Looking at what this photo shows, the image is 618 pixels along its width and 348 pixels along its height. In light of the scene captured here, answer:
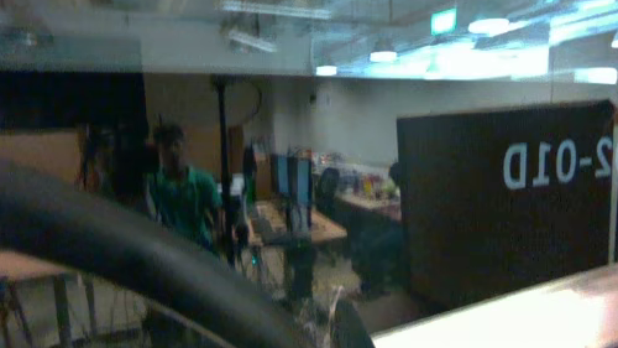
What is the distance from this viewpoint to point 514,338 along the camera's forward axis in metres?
0.739

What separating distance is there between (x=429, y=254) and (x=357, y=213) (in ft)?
0.548

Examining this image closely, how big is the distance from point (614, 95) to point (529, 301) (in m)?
0.497

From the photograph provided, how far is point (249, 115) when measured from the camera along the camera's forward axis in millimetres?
594

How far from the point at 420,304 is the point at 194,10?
1.989 feet

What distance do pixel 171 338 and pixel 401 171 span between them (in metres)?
0.448

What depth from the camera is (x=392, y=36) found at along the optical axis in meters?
0.655

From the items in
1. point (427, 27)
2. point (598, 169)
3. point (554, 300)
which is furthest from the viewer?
point (598, 169)

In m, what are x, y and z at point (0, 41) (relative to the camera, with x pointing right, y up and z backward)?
(-0.357, 0.153, -0.485)

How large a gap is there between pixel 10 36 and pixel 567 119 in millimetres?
941

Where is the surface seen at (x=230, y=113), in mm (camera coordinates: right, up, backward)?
(-112, 87, -585)

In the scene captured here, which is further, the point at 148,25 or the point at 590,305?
the point at 590,305

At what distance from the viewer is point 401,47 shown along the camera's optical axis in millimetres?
662

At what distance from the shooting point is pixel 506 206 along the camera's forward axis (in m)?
0.764

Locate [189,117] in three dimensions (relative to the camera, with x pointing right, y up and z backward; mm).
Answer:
(-164, 78, -567)

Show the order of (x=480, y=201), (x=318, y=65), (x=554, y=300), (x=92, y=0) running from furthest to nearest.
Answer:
(x=554, y=300) > (x=480, y=201) > (x=318, y=65) > (x=92, y=0)

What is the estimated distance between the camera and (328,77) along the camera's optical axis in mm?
627

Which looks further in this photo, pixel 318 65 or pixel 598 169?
pixel 598 169

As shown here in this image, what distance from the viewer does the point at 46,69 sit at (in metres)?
0.503

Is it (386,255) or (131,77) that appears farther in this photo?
(386,255)

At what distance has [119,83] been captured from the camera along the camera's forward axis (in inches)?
20.97

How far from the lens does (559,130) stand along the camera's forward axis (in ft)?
2.606

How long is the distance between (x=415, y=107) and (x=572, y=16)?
423 mm
